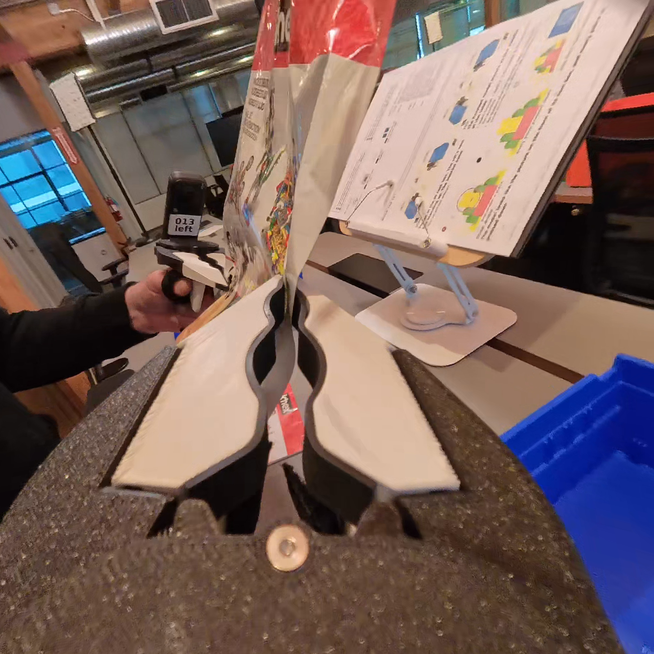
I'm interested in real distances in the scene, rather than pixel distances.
**need distance point [590, 106] to point [176, 404]**
444 mm

**Tell me the distance between the camera and point [590, 106].**
Approximately 353 mm.

**Check whether the stand at [437, 319] lies at a greater depth than point [466, 450]. Write 1 for yes and 0 for no.**
1

**nearer the camera? point [203, 373] or point [296, 320]**
The closer one is point [203, 373].

